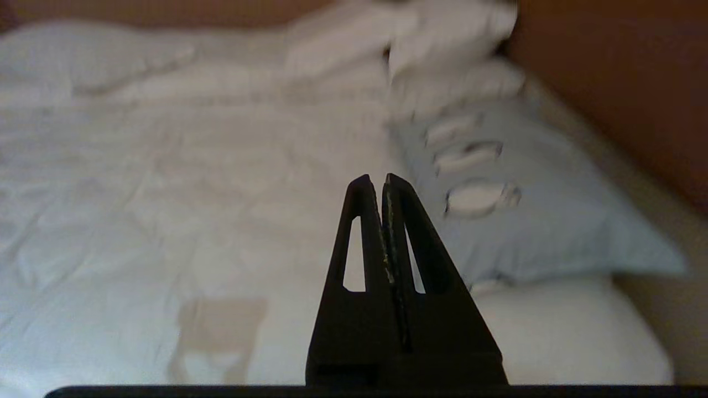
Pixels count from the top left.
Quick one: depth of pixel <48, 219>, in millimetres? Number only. 755
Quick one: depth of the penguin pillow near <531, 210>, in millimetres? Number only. 525
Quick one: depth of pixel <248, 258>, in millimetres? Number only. 647
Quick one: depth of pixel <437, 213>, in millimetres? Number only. 570
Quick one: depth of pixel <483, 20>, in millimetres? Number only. 997
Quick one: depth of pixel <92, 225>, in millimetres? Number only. 733
